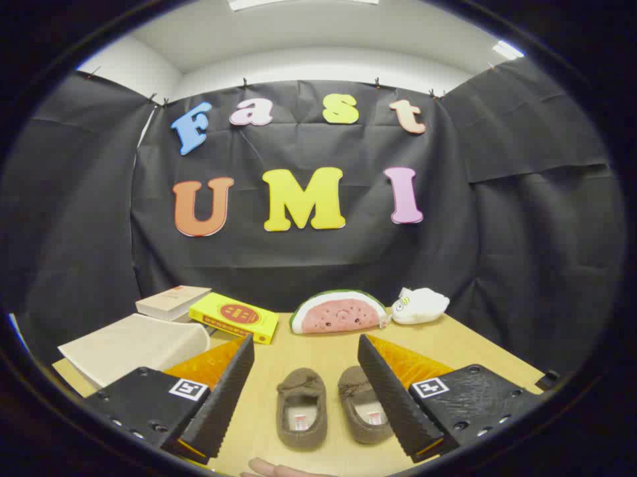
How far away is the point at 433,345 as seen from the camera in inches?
16.99

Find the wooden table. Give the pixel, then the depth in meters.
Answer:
(312, 351), 0.489 meters

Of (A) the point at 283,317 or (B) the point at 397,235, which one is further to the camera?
(B) the point at 397,235

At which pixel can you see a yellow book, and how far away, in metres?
(234,316), 0.575 metres

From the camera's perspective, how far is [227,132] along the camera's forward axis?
0.975 metres

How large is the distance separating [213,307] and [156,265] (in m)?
0.611

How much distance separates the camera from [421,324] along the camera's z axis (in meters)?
0.572

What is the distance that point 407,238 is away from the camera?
952 millimetres

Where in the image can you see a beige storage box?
(137,345)

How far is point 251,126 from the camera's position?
975 millimetres

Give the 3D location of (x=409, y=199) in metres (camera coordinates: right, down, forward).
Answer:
(0.438, -0.216, 0.955)

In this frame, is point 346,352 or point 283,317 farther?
point 283,317

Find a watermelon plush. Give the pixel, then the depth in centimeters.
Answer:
[338, 312], 58.9 centimeters

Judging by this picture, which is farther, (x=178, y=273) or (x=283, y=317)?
(x=178, y=273)

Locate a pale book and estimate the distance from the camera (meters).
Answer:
(172, 301), 0.563 meters

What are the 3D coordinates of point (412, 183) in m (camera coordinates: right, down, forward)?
(0.470, -0.318, 0.964)

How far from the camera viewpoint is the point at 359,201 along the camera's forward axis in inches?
37.67

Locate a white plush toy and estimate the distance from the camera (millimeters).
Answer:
[419, 306], 570 millimeters

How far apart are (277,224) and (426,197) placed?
749mm

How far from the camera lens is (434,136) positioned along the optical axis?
97.0 cm

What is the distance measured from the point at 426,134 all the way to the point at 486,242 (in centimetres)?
76.2

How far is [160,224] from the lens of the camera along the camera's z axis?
0.895 meters

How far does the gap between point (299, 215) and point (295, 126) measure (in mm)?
572
